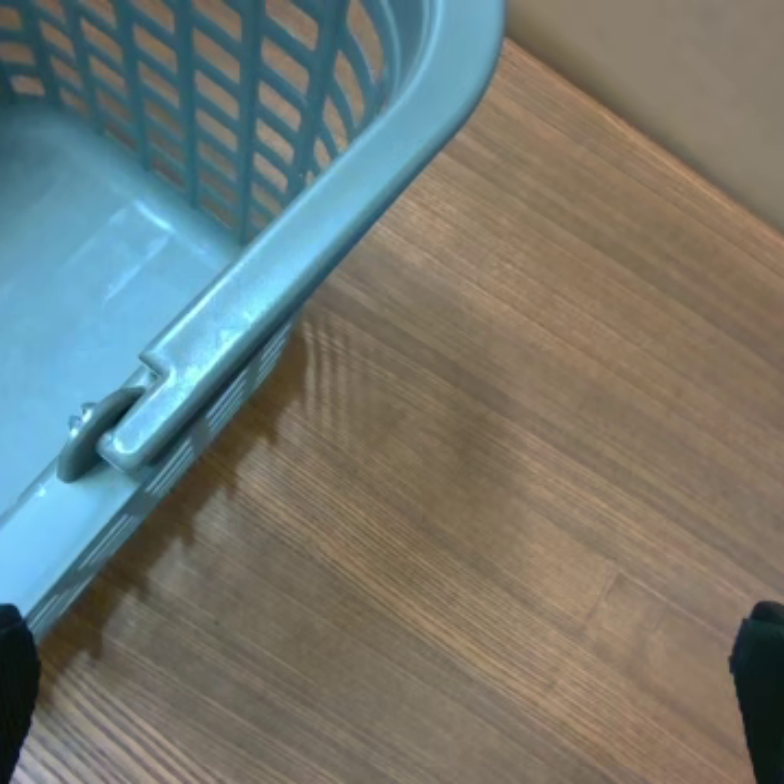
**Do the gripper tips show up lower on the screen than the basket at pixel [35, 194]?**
Yes.

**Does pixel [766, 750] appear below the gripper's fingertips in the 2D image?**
Yes.

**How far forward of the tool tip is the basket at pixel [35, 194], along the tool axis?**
Looks like 34.2 cm.

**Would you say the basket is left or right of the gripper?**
Left!

